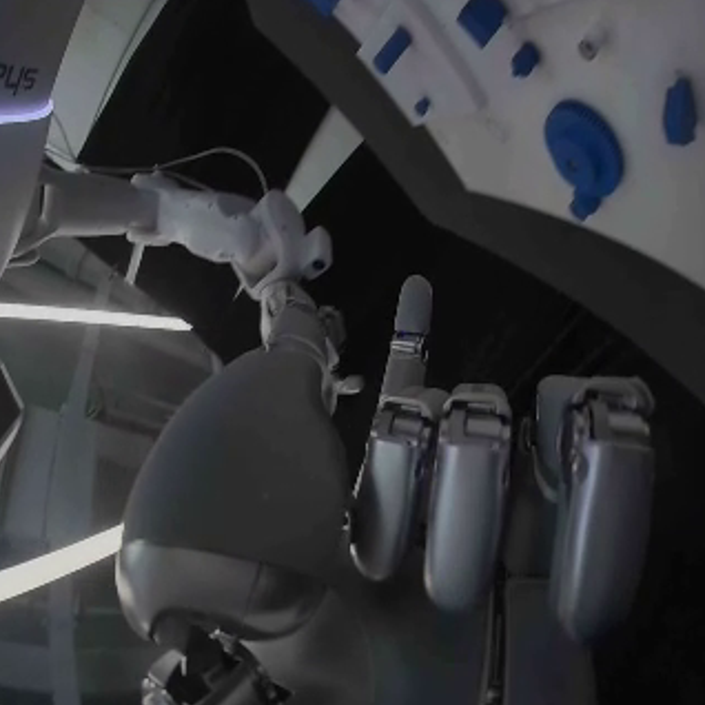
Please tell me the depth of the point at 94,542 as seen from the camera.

86.1 centimeters or so.

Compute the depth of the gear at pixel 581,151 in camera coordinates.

15.0 centimeters from the camera.

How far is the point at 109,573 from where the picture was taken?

125.4 centimeters from the camera.

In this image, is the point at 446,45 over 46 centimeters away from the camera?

no

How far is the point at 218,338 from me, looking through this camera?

Estimated at 149.9 centimeters.

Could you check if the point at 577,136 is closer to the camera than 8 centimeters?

no

